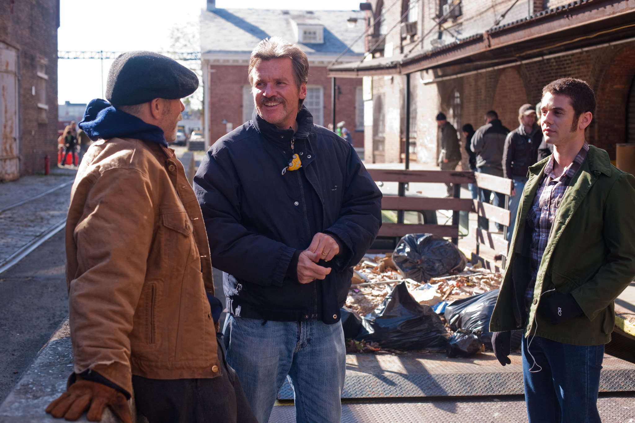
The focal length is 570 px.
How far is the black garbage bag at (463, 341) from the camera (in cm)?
452.3
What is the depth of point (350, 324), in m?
4.742
